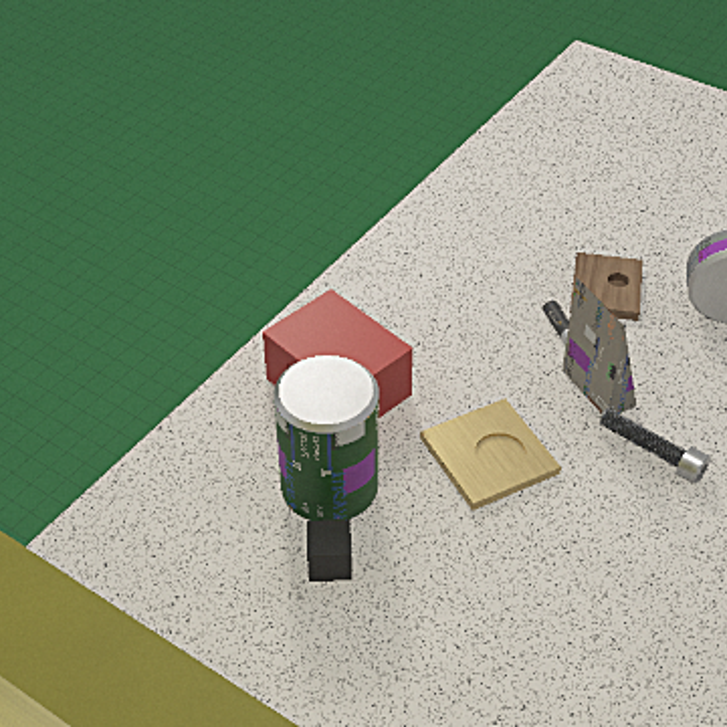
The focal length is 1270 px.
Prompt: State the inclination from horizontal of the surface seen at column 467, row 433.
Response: 1 degree.

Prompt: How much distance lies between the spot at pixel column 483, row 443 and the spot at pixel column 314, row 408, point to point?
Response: 18 cm.

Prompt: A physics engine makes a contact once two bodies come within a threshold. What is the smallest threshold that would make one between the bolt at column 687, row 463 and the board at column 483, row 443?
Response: 5 cm.

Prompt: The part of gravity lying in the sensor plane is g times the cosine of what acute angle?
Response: 45 degrees.

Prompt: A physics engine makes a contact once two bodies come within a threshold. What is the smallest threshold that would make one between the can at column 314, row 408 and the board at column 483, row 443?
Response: 5 cm.

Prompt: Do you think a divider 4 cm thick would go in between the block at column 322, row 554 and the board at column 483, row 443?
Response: Yes.

